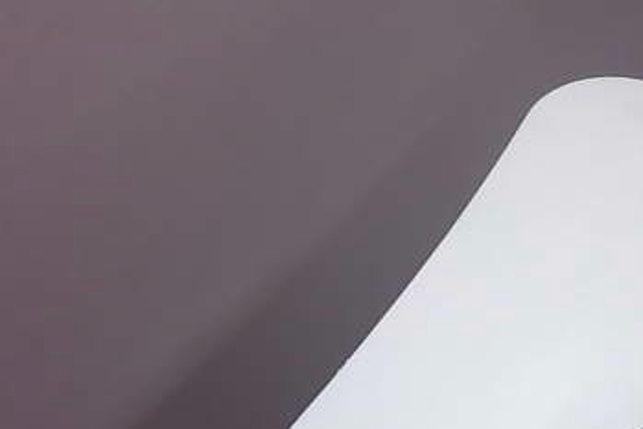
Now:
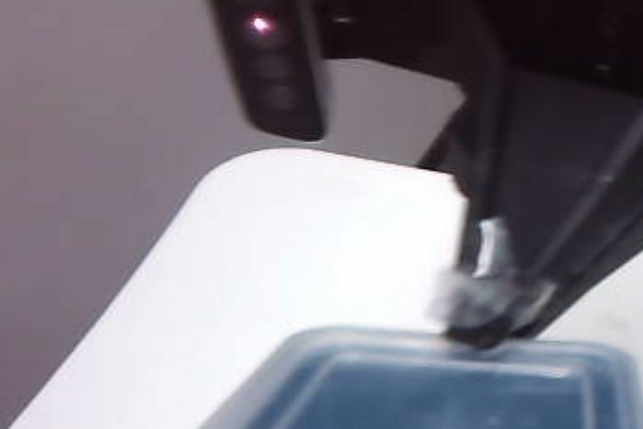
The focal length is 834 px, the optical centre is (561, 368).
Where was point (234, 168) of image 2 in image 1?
[564, 93]
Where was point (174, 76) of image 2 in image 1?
[492, 6]
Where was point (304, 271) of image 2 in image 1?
[629, 196]
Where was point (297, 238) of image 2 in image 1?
[622, 164]
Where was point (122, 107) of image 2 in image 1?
[447, 36]
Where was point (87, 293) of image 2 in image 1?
[404, 210]
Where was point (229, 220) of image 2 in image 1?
[559, 143]
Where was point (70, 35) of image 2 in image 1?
out of view
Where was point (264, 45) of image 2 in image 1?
moved
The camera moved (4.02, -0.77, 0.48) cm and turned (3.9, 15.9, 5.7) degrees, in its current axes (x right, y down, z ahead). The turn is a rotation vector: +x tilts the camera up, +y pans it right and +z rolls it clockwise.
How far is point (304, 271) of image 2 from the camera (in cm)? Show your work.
In image 1: (629, 196)
Lens distortion: small
Without the rotation = (629, 196) rotated by (-3.9, -15.9, -5.7) degrees = (381, 258)
Shift in x = 381 - 304 = 77 px
Pixels from centre = 381 - 561 = -180 px
Depth = (focal length × move right - pixels from centre × move ahead) / shift = (834 × 4.02 - (-180) × 0.48) / 77 = (3352.68 - (-86.4)) / 77 = 3439.08 / 77 = 44.7 cm
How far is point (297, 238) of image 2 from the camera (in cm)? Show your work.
In image 1: (622, 164)
Lens distortion: small
Without the rotation = (622, 164) rotated by (-3.9, -15.9, -5.7) degrees = (371, 226)
Shift in x = 371 - 297 = 74 px
Pixels from centre = 371 - 561 = -190 px
Depth = (focal length × move right - pixels from centre × move ahead) / shift = (834 × 4.02 - (-190) × 0.48) / 74 = (3352.68 - (-91.2)) / 74 = 3443.88 / 74 = 46.5 cm
